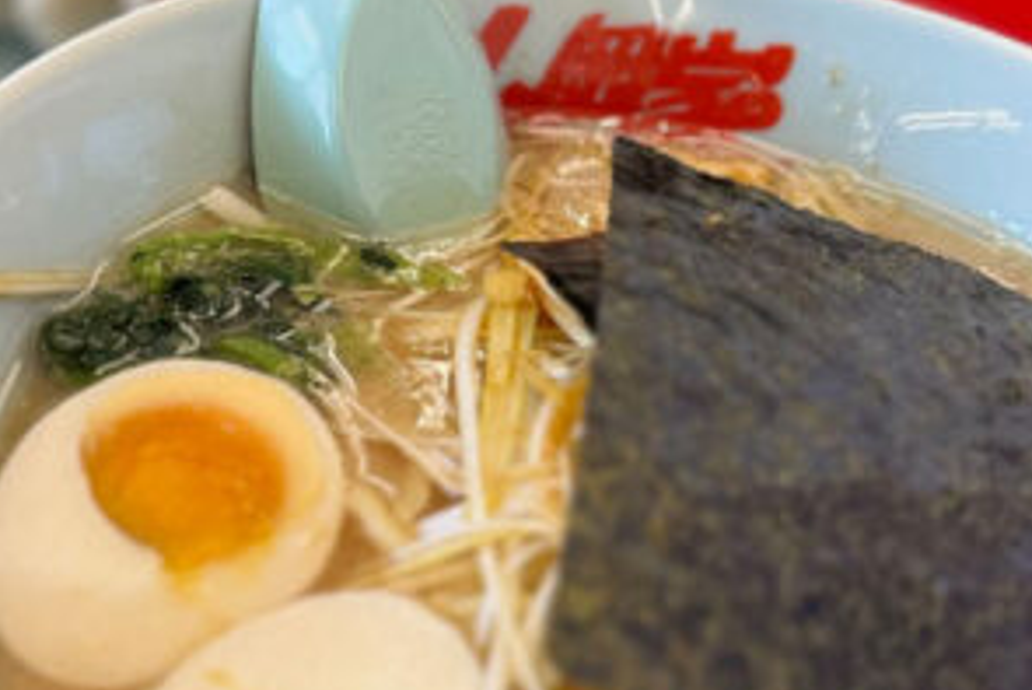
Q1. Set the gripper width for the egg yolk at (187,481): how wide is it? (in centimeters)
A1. 3 centimetres

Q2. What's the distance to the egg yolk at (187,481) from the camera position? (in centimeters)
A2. 25 centimetres

